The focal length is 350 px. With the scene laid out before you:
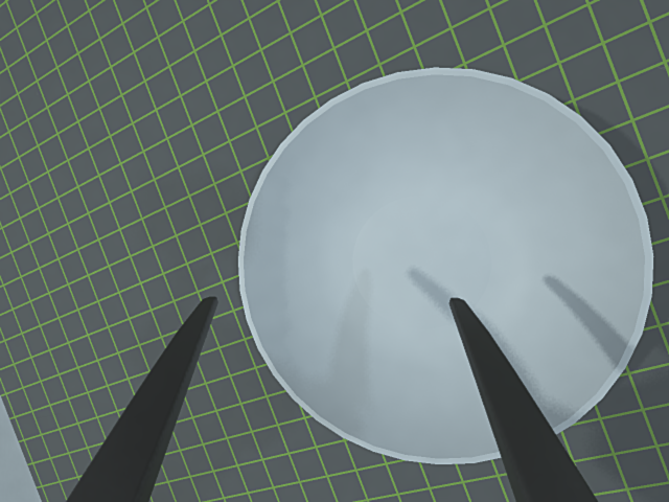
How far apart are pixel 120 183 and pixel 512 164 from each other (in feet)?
0.854

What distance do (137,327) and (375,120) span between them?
0.229 metres

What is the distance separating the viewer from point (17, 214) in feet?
0.933

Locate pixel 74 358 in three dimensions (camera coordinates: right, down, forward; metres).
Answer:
(-0.210, 0.086, 0.284)

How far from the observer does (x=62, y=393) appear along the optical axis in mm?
291

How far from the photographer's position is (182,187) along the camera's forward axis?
0.813ft

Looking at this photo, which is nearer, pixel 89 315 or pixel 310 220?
pixel 310 220

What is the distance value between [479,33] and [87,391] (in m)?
0.376

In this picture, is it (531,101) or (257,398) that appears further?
(257,398)

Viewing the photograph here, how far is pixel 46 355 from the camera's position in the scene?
0.955ft

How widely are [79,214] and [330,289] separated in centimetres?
20.6

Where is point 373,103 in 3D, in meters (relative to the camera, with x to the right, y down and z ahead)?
(0.019, -0.073, 0.173)

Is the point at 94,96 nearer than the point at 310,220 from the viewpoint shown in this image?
No

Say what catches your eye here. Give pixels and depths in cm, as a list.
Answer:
- bowl (429, 232): 20.8 cm

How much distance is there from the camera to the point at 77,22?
0.255m

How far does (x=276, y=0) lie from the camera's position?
0.220m

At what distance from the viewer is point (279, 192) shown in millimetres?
192

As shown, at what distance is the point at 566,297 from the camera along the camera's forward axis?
178 millimetres
